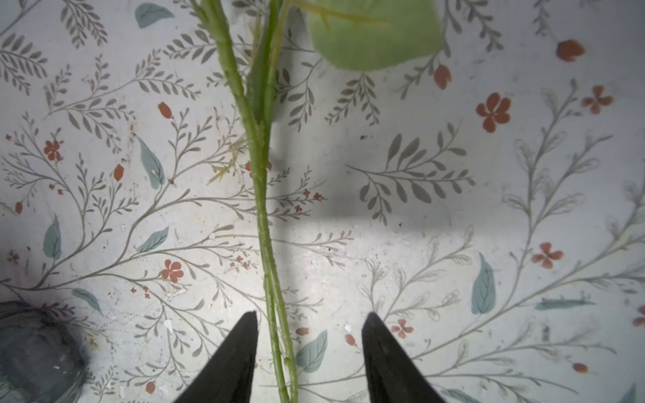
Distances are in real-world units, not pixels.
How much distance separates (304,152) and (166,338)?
0.519ft

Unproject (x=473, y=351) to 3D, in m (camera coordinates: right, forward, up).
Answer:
(0.099, 0.136, -0.088)

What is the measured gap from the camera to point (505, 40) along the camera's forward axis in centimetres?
11.0

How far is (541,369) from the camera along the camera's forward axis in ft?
0.438

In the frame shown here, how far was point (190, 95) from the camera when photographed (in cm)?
13.1

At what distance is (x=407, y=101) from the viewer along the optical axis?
11.9cm

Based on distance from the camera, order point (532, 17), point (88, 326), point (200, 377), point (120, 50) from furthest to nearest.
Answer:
point (88, 326)
point (120, 50)
point (532, 17)
point (200, 377)

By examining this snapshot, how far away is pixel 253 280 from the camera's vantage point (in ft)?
0.479

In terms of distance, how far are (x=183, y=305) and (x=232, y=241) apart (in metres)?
0.059

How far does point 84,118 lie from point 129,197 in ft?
0.173

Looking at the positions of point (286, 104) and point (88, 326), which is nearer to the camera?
point (286, 104)

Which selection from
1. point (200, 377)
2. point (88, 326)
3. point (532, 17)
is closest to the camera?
point (200, 377)

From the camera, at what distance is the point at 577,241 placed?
0.120 m

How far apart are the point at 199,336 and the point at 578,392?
238 millimetres

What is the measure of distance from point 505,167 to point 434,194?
37 mm

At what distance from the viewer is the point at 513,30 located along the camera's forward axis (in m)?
0.108

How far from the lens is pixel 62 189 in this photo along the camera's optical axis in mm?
151

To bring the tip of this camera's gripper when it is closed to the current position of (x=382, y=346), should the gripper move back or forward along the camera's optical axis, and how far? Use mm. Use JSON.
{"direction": "back", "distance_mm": 23}

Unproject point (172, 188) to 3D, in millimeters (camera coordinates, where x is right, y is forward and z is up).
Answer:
(-86, 142, 4)

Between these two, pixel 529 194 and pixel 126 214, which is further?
pixel 126 214

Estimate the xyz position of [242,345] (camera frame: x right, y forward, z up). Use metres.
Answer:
(-0.023, 0.076, -0.047)

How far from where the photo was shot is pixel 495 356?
0.444 feet

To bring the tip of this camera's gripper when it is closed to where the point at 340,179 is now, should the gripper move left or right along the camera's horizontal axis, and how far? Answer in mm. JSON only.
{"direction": "right", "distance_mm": 18}

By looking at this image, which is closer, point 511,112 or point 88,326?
point 511,112

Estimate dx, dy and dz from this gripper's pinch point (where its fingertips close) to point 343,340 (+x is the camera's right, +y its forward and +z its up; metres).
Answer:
(0.022, 0.051, -0.037)

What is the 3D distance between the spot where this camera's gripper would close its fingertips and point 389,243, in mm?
65

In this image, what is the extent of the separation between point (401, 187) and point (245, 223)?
94 mm
